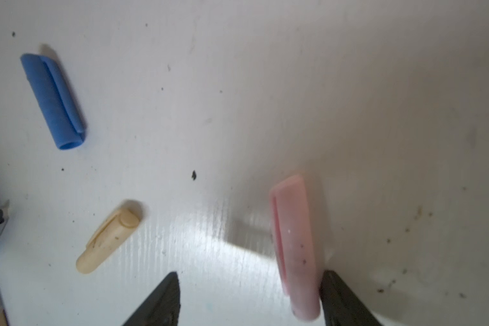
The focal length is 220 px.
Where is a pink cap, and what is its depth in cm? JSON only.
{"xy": [297, 247], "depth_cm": 9.8}
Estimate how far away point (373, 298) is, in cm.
9.3
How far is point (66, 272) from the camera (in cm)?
16.6
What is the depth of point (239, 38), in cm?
9.5
